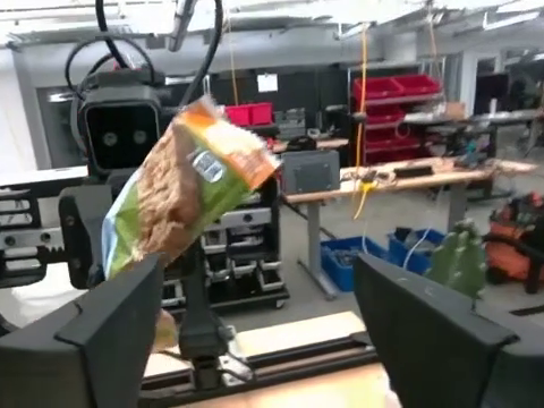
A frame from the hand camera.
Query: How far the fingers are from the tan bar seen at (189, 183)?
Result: roughly 4.0 centimeters
